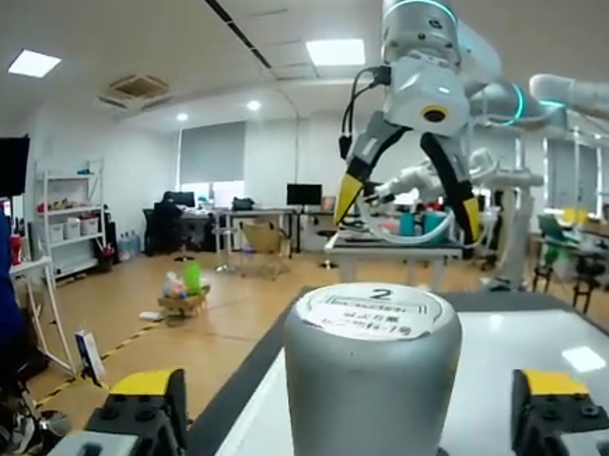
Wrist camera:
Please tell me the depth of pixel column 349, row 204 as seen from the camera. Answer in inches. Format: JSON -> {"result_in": 11}
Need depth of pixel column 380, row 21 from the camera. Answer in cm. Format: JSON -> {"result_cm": 220}
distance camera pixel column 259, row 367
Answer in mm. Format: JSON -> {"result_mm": 379}
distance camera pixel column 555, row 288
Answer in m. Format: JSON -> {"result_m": 2.47}
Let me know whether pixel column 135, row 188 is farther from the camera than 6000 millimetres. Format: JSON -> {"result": false}
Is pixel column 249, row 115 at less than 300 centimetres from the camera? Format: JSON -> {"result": false}
